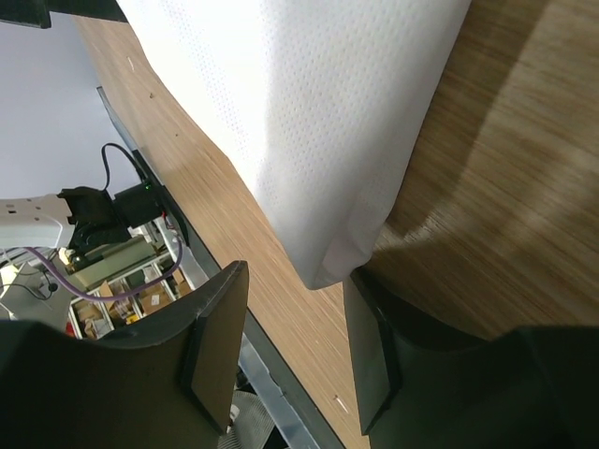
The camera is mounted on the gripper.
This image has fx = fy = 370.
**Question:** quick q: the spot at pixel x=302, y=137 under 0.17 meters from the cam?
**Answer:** Yes

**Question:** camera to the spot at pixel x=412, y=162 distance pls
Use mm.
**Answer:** The depth is 95 millimeters.

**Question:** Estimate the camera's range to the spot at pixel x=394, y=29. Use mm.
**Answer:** Close to 66 millimeters.

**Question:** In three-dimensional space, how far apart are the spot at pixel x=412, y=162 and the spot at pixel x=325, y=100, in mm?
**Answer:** Roughly 29 millimeters.

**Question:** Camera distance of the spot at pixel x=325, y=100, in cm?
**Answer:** 8.2 centimeters from the camera.

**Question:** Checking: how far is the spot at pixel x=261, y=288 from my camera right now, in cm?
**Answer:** I'd say 32.1 centimeters.

